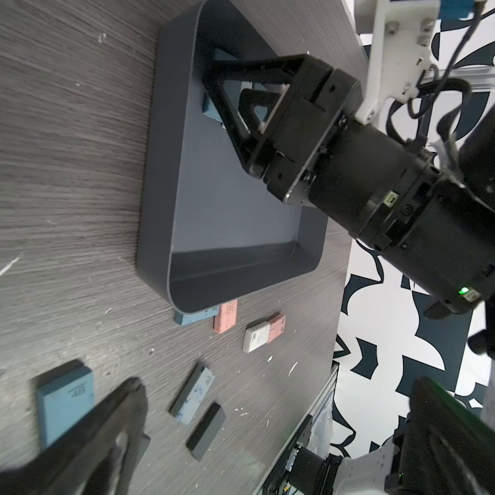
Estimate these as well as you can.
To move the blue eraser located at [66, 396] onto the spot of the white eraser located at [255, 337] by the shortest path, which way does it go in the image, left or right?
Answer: right
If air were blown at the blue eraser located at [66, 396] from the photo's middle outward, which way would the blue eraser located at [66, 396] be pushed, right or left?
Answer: left
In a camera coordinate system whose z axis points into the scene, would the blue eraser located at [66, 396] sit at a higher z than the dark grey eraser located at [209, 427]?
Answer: no
